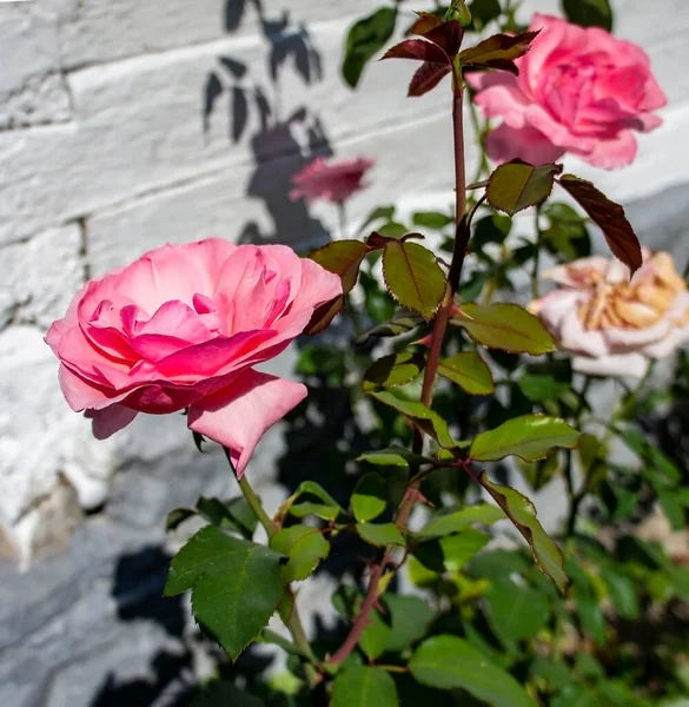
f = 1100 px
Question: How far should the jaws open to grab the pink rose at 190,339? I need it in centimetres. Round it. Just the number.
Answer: 10

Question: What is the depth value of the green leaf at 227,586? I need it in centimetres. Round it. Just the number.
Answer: 40

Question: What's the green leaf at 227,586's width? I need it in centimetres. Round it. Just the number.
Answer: 4

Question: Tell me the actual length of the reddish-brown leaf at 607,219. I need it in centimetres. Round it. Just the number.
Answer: 4

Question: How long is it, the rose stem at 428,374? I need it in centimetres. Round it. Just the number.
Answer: 23

